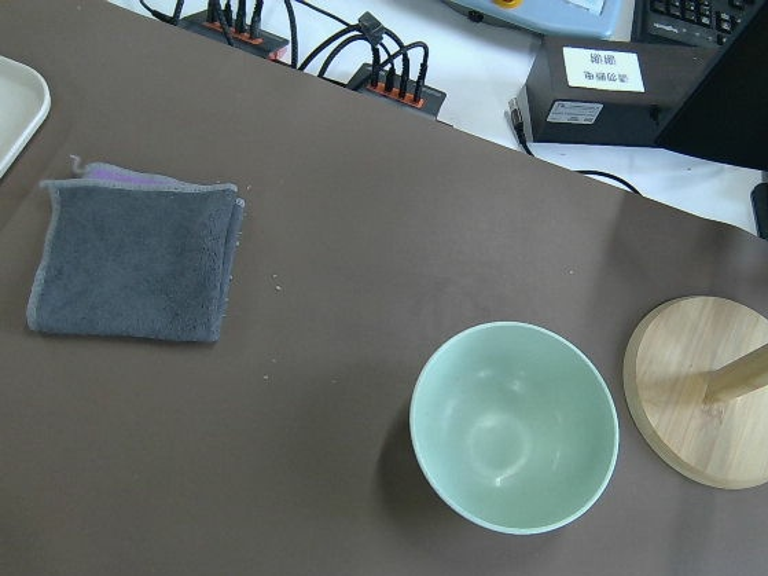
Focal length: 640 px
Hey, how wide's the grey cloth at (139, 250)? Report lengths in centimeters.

about 12.6 centimeters

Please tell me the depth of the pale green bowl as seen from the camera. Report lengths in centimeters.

about 44.5 centimeters

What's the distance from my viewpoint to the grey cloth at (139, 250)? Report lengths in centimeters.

about 44.8 centimeters

